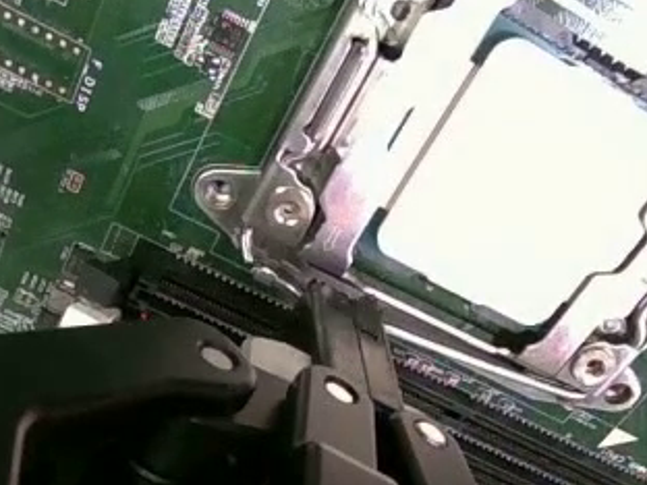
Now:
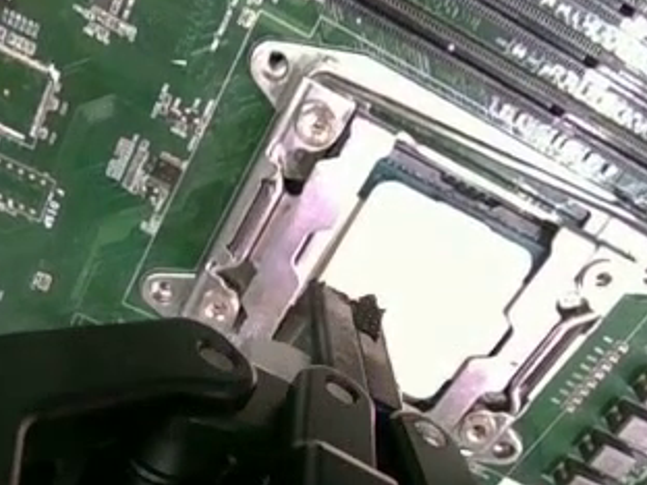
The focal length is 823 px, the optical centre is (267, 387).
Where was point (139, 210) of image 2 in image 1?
[195, 87]
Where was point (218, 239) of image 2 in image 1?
[293, 119]
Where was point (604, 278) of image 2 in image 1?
out of view
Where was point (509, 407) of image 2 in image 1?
[631, 338]
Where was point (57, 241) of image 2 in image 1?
[91, 129]
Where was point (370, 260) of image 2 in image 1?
[479, 145]
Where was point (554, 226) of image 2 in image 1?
out of view
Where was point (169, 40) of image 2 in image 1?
out of view
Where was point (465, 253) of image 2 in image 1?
[600, 136]
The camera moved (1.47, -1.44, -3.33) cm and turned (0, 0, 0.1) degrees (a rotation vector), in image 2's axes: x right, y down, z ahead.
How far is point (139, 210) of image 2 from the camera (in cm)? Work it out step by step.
Same point in image 1: (195, 87)
Lens distortion: small
Corrected for the turn = (195, 87) rotated by (0, 0, -0.1) degrees = (194, 87)
Disparity in y = 87 - 210 = -123 px
Pixels from centre = 87 - 387 = -300 px
Depth = (focal length * move down - pixels from centre * move ahead) / disparity = (823 * (-1.44) - (-300) * (-3.33)) / (-123) = (-1185.12 - 999) / (-123) = -2184.12 / (-123) = 17.8 cm
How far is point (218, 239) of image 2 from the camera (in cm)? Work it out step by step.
Same point in image 1: (293, 119)
Lens distortion: small
Corrected for the turn = (293, 119) rotated by (0, 0, -0.1) degrees = (293, 119)
Disparity in y = 119 - 239 = -120 px
Pixels from centre = 119 - 387 = -268 px
Depth = (focal length * move down - pixels from centre * move ahead) / disparity = (823 * (-1.44) - (-268) * (-3.33)) / (-120) = (-1185.12 - 892.44) / (-120) = -2077.56 / (-120) = 17.3 cm
